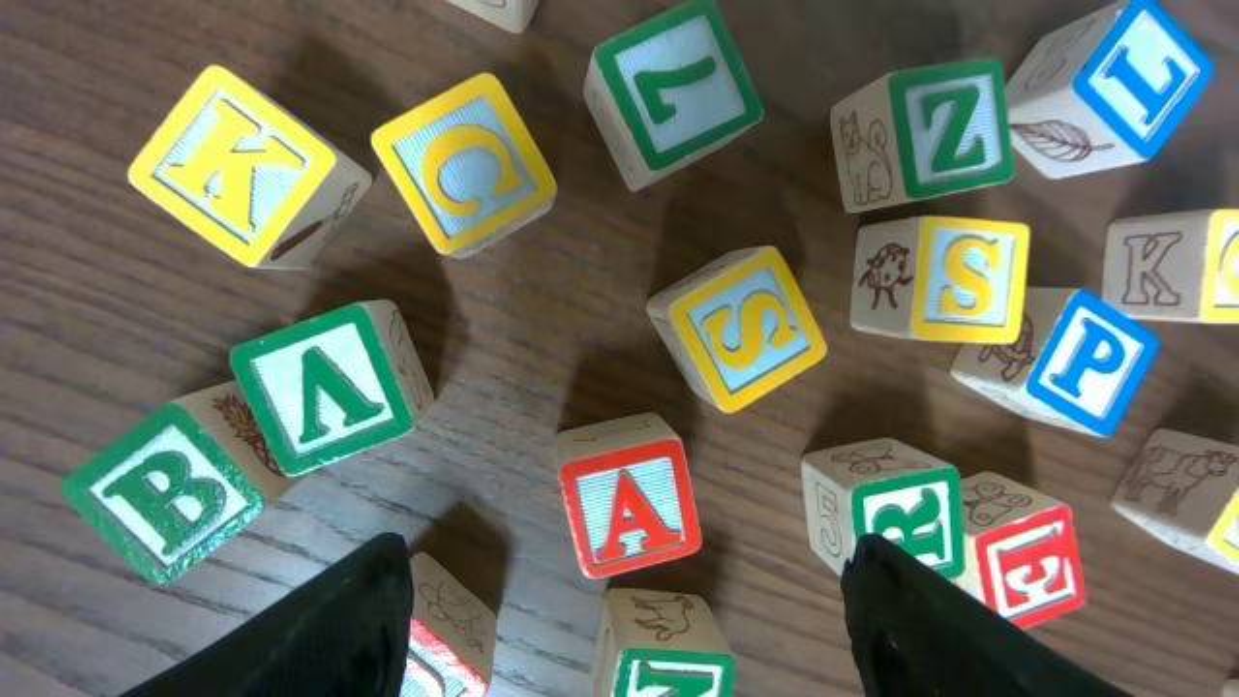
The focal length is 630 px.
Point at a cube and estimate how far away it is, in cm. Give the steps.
Pixel: (235, 167)
Edge pixels: (205, 237), (293, 117)
Size in pixels = √((293 - 205)² + (237 - 117)²) = 149 px
Actual size ≈ 3.0 cm
Distance from the camera = focal length · actual size / size in pixels = 630 · 3.0 / 149 = 12.7 cm
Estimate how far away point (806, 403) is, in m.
0.181
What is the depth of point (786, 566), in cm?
18.6
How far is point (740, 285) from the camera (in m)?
0.144
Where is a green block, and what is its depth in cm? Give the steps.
Pixel: (165, 496)
Edge pixels: (108, 541), (221, 450)
Size in pixels = √((221 - 108)² + (541 - 450)²) = 145 px
Actual size ≈ 3.0 cm
Distance from the camera = focal length · actual size / size in pixels = 630 · 3.0 / 145 = 13.0 cm
